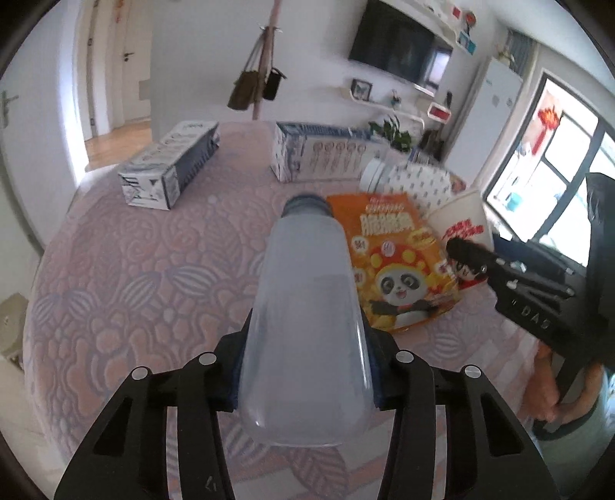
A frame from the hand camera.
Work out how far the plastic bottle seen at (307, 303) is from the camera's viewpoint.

0.093 metres.

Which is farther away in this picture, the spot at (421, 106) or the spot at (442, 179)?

The spot at (421, 106).

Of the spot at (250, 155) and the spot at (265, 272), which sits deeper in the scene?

The spot at (250, 155).

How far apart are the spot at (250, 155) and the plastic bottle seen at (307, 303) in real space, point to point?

0.236 metres.

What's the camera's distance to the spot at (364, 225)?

0.168 metres.

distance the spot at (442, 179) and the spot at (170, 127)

1.721 metres.

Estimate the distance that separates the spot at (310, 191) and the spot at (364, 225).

0.095 metres.

